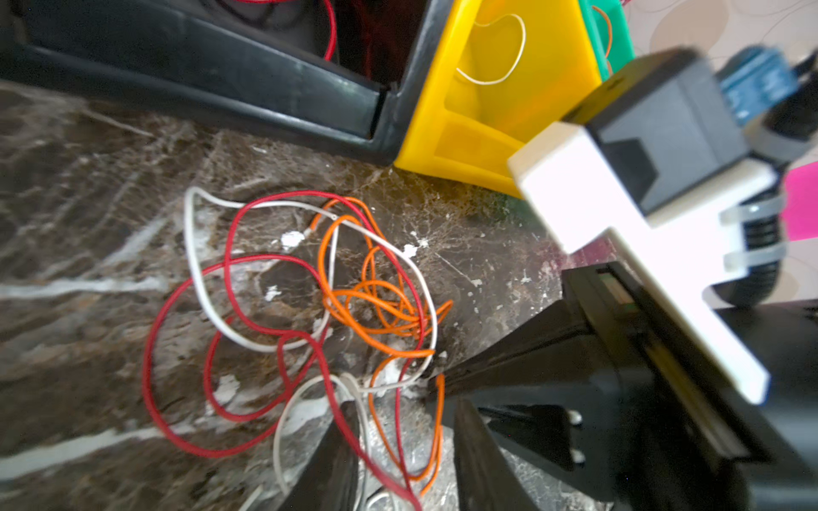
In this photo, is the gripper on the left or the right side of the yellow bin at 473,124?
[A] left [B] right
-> A
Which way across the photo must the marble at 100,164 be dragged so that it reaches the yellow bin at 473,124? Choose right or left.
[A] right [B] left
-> A
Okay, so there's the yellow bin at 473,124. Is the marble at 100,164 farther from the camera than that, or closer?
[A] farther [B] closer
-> B
